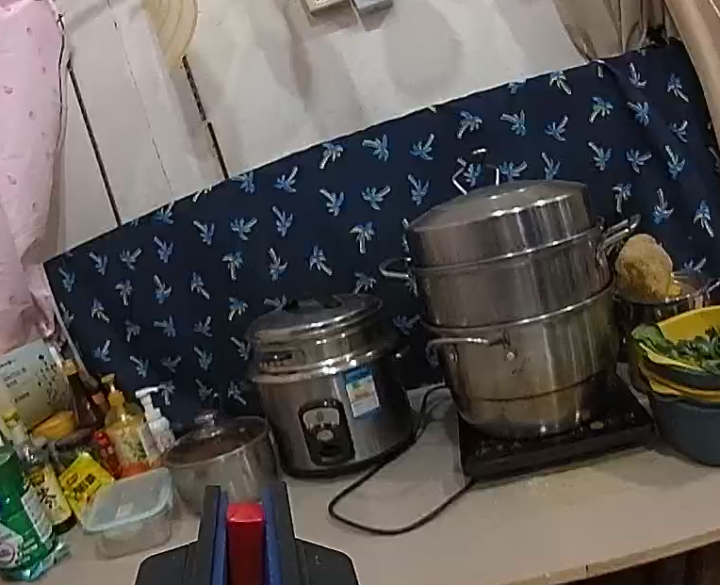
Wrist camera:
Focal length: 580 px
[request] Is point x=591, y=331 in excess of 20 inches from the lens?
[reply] Yes.
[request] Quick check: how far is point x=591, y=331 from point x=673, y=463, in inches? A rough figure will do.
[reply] 8 inches.
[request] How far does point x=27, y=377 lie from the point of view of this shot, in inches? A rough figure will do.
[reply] 43 inches.
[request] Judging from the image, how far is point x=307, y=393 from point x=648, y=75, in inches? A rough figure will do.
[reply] 34 inches.
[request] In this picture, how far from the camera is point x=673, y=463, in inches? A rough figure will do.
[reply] 27 inches.
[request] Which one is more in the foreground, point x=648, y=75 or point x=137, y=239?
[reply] Point x=648, y=75.
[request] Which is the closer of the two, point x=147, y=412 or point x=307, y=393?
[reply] Point x=307, y=393.
